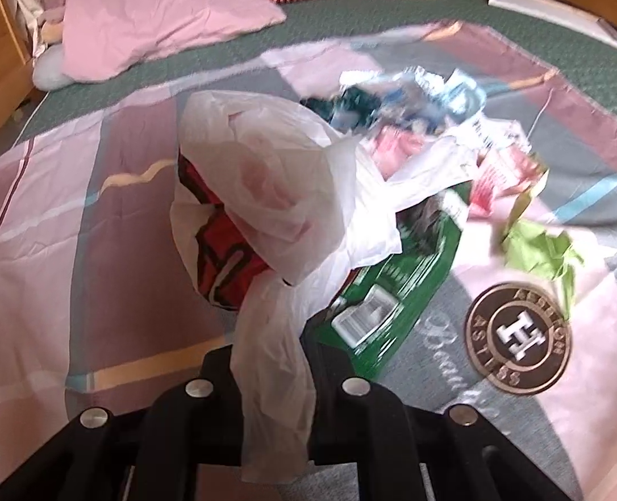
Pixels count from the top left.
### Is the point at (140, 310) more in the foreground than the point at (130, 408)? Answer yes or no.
no

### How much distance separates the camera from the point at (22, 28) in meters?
about 0.527 m

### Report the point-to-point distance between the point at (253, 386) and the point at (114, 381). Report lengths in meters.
about 0.168 m

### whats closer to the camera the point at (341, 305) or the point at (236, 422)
the point at (236, 422)

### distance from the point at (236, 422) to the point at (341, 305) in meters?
about 0.106 m

